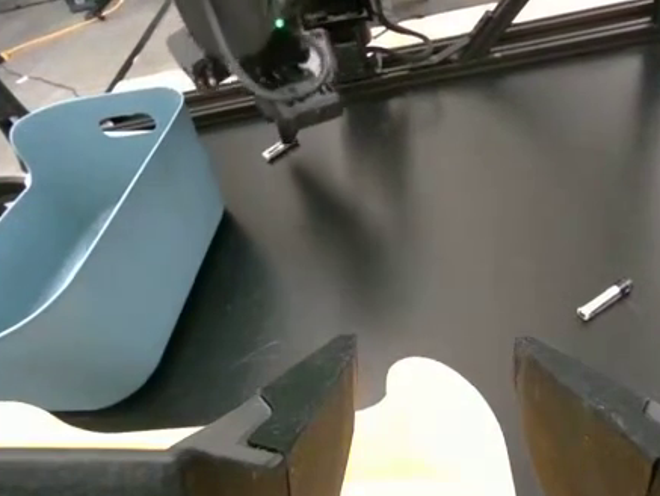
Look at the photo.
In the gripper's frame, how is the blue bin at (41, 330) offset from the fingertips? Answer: 21.9 cm left, 7.3 cm down and 16.2 cm forward
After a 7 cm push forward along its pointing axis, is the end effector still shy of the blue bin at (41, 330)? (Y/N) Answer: Y
